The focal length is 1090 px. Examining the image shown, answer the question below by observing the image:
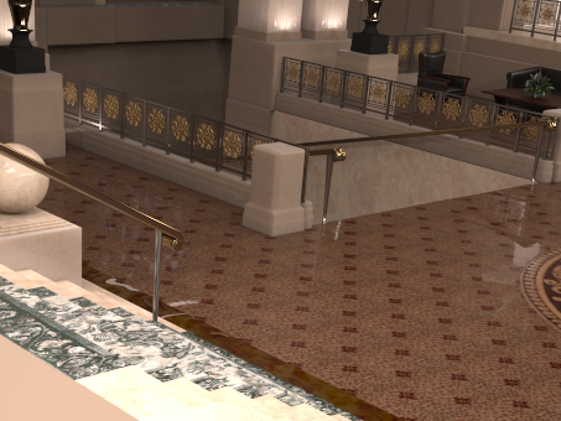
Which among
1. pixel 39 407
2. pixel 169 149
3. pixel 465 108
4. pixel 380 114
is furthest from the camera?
pixel 380 114

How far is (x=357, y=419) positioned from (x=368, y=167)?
967 cm

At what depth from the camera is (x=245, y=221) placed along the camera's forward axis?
36.4ft

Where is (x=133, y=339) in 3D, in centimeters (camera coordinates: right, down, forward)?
(-84, 73, 616)

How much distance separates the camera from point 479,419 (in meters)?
7.15

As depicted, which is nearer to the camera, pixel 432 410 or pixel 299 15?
pixel 432 410

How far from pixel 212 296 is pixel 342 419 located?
9.67 ft

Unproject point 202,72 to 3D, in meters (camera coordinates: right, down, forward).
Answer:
(-1.79, -3.07, 25.85)

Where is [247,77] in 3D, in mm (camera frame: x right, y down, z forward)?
(-529, -2029, 17752)

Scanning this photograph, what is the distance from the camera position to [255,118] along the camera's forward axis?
57.9 feet

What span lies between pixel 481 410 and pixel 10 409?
3712 mm

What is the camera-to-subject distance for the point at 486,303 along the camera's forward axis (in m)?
9.41

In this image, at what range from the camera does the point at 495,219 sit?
12.1 meters

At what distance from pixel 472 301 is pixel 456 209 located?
309cm

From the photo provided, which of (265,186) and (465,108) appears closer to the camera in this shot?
(265,186)

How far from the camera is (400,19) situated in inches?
860

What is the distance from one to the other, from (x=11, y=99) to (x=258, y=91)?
18.2 ft

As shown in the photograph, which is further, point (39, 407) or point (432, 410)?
point (432, 410)

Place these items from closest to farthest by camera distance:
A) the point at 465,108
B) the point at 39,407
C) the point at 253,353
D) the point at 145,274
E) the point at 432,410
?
1. the point at 39,407
2. the point at 432,410
3. the point at 253,353
4. the point at 145,274
5. the point at 465,108

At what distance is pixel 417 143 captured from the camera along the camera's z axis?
1545cm

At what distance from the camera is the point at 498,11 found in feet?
66.3

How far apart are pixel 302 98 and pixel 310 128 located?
50cm

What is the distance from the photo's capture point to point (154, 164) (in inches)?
506
